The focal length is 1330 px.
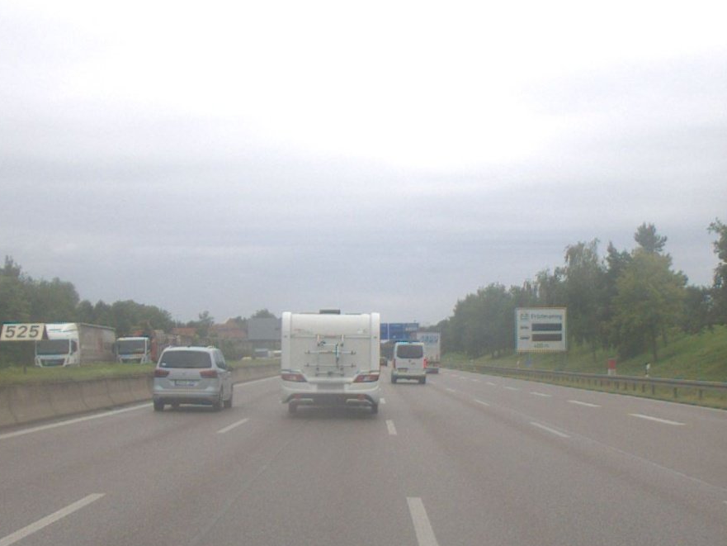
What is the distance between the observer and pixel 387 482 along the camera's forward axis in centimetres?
1619

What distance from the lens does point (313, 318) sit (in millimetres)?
31960

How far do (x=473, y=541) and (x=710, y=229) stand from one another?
62.9 m

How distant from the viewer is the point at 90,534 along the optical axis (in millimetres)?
11148

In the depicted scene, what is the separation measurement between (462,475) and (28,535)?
7246 millimetres

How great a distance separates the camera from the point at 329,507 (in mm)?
13360

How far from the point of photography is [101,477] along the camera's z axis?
16248 millimetres

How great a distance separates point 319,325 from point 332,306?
3.26 metres

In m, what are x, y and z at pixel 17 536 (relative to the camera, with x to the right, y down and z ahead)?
(-2.90, 2.10, 11.12)

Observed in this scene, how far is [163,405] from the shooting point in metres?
34.8

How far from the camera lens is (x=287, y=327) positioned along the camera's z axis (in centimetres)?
3182

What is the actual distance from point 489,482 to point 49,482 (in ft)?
17.4

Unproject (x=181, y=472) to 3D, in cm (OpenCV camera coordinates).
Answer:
(-235, 245, 1709)

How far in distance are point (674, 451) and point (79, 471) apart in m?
10.1

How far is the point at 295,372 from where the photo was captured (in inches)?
1248

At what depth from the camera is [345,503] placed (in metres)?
13.6

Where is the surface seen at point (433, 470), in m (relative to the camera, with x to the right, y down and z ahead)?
(0.96, 2.55, 17.96)
